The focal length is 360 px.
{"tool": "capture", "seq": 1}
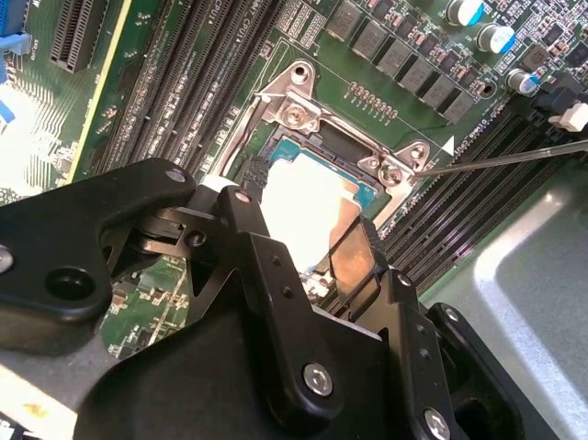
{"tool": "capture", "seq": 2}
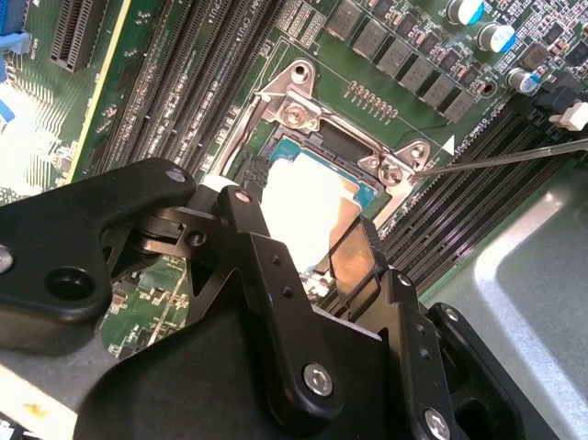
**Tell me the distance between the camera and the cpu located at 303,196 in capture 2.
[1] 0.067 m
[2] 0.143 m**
2

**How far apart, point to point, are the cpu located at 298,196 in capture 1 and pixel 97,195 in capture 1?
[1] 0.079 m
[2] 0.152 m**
1

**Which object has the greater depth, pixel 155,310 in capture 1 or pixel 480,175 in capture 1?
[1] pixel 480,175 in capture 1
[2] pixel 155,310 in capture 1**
2

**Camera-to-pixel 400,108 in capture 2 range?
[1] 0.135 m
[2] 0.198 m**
1

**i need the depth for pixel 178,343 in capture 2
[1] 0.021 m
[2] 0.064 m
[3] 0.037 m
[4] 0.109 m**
2

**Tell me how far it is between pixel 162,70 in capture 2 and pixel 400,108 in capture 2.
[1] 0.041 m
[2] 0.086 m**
2

